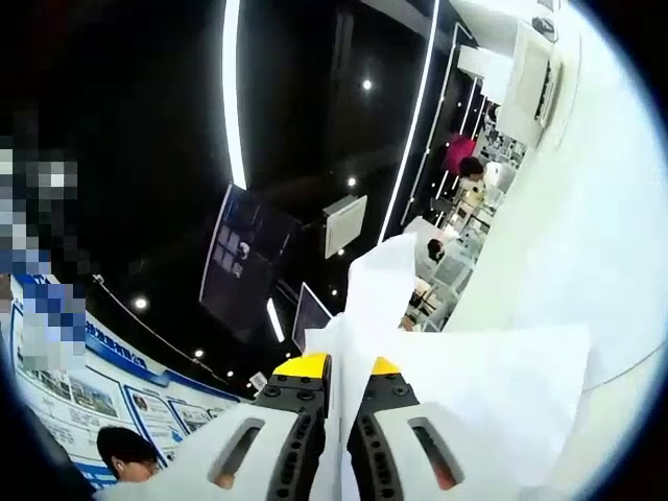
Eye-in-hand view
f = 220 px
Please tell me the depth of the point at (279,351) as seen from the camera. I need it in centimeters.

453.0

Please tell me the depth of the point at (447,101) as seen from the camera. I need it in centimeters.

377.1

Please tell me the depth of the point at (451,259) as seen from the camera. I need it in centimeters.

235.0

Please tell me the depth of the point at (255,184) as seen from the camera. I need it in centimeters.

229.6

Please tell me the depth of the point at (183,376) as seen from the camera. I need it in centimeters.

243.4

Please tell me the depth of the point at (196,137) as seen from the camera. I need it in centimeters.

150.3

